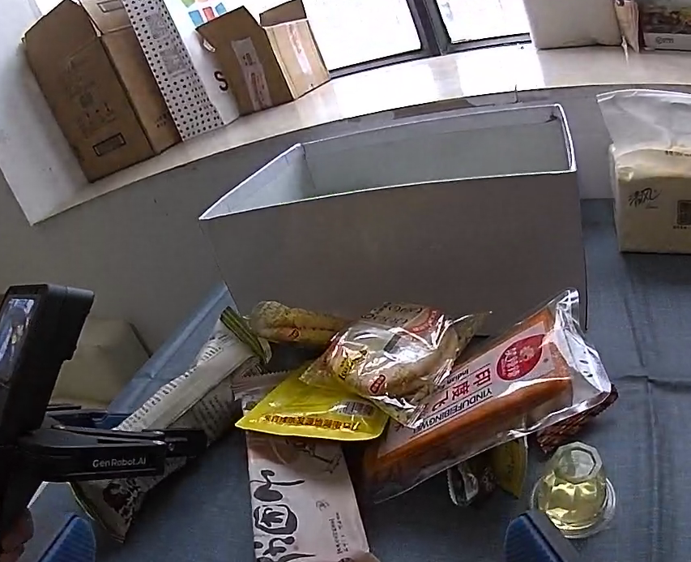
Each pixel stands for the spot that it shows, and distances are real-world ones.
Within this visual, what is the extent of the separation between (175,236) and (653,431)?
0.707m

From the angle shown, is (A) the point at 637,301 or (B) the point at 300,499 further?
(A) the point at 637,301

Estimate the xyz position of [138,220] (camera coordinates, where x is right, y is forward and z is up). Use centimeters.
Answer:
(-33.6, 77.0, 10.8)

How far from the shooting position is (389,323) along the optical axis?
0.993 ft

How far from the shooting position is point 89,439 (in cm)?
23.2

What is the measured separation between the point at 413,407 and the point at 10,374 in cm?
20.9

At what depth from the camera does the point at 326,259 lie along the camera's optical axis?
1.209ft

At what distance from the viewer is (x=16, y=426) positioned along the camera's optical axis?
20.0 centimetres

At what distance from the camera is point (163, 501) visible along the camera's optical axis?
0.300 m

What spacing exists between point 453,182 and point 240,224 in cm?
16.6

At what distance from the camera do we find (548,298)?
0.320 m

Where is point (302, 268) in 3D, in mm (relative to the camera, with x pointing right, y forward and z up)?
(-33, 381, 9)

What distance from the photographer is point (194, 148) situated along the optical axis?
795mm

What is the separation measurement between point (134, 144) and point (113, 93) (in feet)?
0.388

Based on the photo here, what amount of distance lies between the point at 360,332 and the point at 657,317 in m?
0.225

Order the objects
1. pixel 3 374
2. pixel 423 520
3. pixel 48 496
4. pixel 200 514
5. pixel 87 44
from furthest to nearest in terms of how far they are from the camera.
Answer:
1. pixel 87 44
2. pixel 48 496
3. pixel 200 514
4. pixel 423 520
5. pixel 3 374

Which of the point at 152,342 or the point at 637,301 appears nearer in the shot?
the point at 637,301

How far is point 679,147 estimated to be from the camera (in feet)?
1.183

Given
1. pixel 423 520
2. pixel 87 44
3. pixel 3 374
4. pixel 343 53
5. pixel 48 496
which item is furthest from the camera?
pixel 343 53

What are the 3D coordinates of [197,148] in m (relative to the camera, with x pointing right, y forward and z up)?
(-0.233, 0.768, 0.221)

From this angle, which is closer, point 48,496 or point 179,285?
point 48,496

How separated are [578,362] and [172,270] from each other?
0.724 meters

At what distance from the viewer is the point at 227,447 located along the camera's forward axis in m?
0.332
